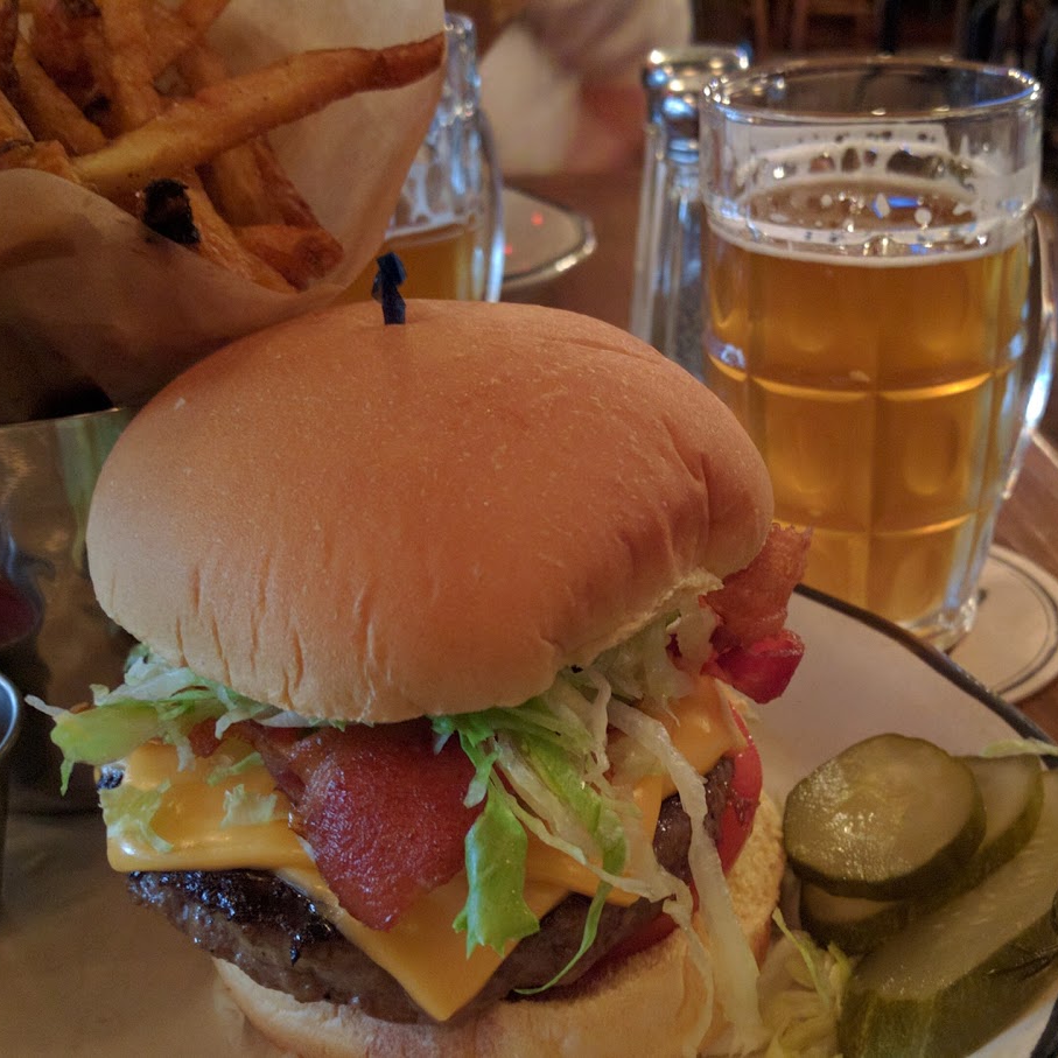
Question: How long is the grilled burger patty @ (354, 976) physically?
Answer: 10.0cm.

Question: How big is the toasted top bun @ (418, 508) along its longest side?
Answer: 11.1cm.

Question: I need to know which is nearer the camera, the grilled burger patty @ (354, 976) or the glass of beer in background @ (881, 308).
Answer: The grilled burger patty.

